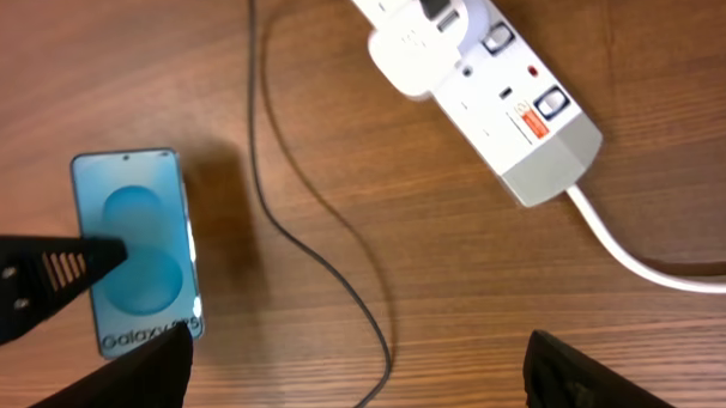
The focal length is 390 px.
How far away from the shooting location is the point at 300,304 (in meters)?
0.33

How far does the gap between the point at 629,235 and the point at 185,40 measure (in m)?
0.37

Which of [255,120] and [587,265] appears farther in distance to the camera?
[255,120]

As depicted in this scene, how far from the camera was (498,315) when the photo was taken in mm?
291

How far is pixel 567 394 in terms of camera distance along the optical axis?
0.254 ft

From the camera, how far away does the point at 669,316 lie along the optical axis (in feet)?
0.87

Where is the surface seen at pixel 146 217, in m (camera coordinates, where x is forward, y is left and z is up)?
(0.285, 0.160, -0.010)

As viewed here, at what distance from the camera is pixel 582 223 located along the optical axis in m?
0.27

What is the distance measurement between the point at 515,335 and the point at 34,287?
0.33 m

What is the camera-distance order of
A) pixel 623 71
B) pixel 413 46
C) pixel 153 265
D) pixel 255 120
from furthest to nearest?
1. pixel 255 120
2. pixel 153 265
3. pixel 623 71
4. pixel 413 46

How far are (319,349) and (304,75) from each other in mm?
226

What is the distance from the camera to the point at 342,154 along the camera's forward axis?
305mm

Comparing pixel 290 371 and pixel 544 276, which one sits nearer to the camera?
pixel 544 276

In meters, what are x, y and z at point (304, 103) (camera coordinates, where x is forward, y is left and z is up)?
(0.307, 0.046, 0.079)

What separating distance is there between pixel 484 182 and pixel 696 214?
0.442 ft

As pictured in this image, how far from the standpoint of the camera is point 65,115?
1.196 ft

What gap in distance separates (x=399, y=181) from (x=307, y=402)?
0.21 m

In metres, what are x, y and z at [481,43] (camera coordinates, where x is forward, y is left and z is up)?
(0.248, -0.075, 0.102)

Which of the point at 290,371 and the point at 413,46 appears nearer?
the point at 413,46

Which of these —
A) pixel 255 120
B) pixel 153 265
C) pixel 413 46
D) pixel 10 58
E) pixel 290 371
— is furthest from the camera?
pixel 10 58

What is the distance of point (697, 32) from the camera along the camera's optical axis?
0.24 meters

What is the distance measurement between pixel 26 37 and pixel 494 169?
17.42 inches

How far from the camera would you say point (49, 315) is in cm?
24.1
